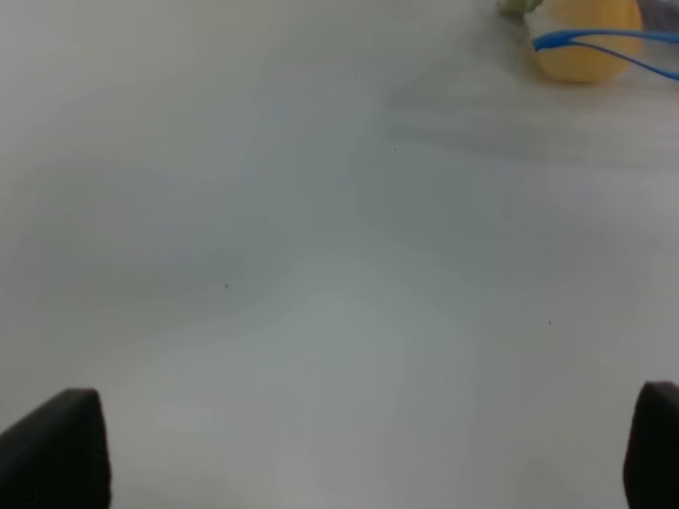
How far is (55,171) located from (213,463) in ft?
0.770

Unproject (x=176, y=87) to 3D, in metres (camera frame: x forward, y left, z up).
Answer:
(0.546, 0.121, 0.124)

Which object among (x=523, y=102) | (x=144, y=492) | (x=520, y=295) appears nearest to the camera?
(x=144, y=492)

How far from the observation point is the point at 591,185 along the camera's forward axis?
0.504 metres

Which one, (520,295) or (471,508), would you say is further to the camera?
(520,295)

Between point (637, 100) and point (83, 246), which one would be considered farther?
point (637, 100)

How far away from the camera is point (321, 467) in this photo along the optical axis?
375 mm

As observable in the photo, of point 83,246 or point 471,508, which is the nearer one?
point 471,508

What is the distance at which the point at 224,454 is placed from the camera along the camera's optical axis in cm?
37.7

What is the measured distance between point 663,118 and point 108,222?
40.7 cm

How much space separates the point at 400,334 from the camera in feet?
1.396

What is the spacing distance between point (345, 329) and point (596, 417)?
0.147 m

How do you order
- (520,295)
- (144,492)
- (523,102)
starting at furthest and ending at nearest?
(523,102) → (520,295) → (144,492)

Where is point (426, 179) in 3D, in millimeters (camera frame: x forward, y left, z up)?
(501, -60, 52)

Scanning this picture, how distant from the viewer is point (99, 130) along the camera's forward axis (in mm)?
515

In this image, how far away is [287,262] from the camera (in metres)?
0.453

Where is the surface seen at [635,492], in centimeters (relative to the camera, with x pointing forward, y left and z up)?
(12.1, -4.9, -3.9)

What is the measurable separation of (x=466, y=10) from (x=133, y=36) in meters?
0.274

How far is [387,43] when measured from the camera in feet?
1.932

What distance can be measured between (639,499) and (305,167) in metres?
0.404

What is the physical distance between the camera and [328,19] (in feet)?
1.982

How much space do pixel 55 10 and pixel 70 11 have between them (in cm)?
1.2

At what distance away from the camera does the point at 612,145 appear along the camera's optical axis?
52.9cm
